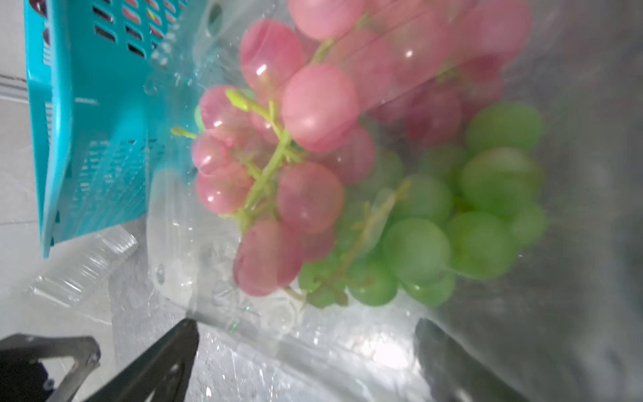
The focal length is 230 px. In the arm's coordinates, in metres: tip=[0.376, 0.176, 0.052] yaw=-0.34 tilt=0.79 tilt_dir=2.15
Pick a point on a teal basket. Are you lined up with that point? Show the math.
Teal basket: pixel (97, 151)
Going straight down, the gripper lands at: (358, 295)
Offset right in the image: about -0.129 m
Offset up in the image: about 0.077 m
Image right, in the arm's axes = (cos(yaw), sin(yaw)) = (cos(-0.34), sin(-0.34)) = (0.943, -0.333)
Image up, in the arm's axes = (-sin(yaw), cos(yaw)) = (0.333, 0.943)
Move = offset right * image right + offset up * image up = -0.129 * (0.943, -0.333) + 0.077 * (0.333, 0.943) = (-0.096, 0.116) m
New position = tip + move = (0.376, 0.176) + (-0.096, 0.116) = (0.280, 0.292) m
Distance to move = sqrt((-0.096)^2 + 0.116^2) = 0.151 m
Lined up (within 0.02 m)? 0.151 >= 0.02, so no
